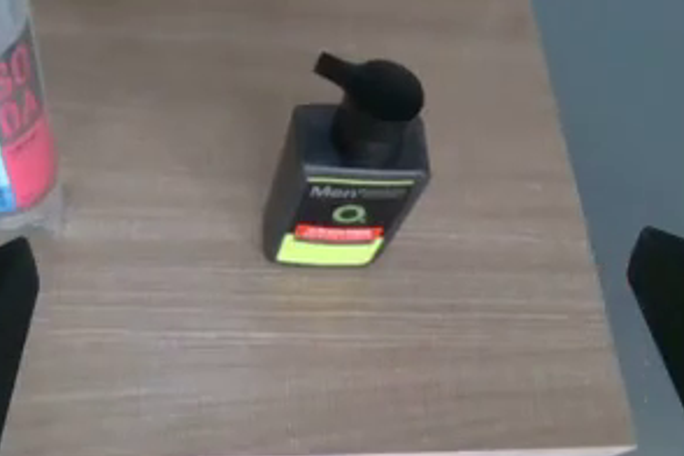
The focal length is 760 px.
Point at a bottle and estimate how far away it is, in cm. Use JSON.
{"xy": [352, 175], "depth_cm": 35.6}
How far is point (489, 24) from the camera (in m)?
0.538
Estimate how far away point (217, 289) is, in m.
0.423
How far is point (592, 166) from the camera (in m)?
1.307
